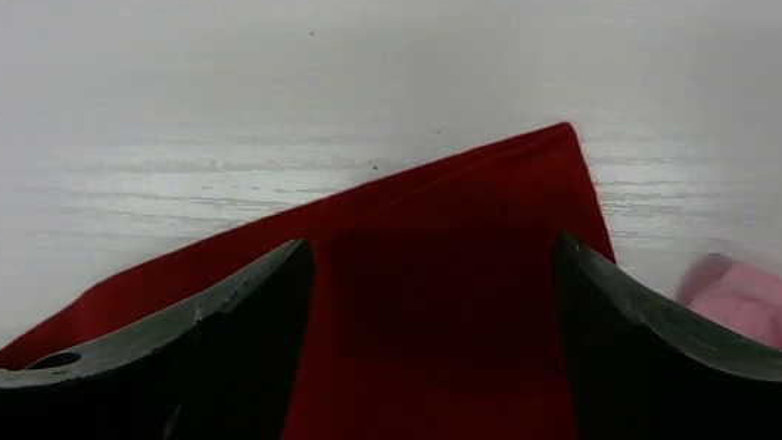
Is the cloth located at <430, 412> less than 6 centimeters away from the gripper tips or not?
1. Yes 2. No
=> 1
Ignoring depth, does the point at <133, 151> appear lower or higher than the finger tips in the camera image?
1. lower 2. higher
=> 2
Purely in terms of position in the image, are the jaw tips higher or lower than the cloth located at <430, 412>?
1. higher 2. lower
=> 1
